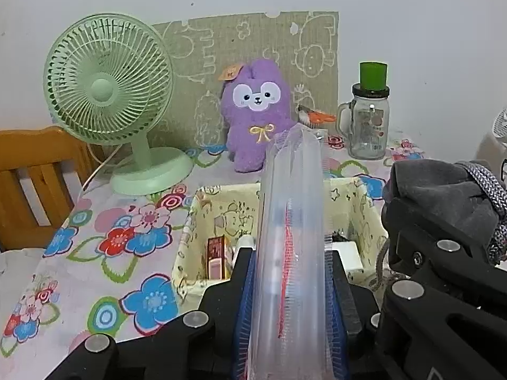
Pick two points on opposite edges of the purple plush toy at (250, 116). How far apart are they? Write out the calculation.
Actual size ≈ 12.7 cm
Edge pixels: (224, 121), (290, 109)
Size in pixels = √((290 - 224)² + (121 - 109)²) = 67 px
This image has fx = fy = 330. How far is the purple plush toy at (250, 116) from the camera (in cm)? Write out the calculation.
Depth = focal length × actual size / size in pixels = 330 × 12.7 / 67 = 62.6 cm
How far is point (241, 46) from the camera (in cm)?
63.5
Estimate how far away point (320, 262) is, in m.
0.103
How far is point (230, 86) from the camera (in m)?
0.613
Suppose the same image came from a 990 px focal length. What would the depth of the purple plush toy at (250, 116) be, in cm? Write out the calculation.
Depth = focal length × actual size / size in pixels = 990 × 12.7 / 67 = 187.7 cm
